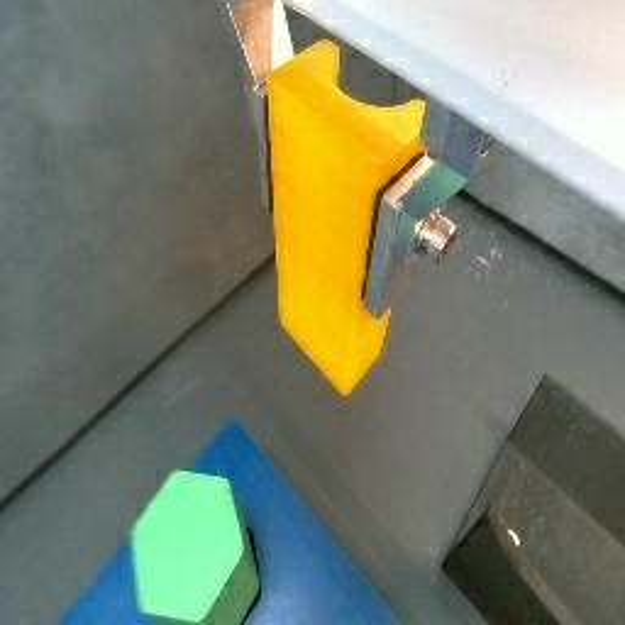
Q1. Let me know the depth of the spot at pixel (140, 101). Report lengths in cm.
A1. 27.3 centimetres

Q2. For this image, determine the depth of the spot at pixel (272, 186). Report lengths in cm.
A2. 15.1 centimetres

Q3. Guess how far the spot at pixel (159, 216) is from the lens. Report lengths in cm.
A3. 28.1 centimetres

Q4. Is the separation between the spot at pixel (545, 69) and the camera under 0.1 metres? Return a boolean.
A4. true

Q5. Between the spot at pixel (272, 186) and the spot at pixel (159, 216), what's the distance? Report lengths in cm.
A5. 16.2 centimetres

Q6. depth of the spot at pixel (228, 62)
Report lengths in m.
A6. 0.306 metres

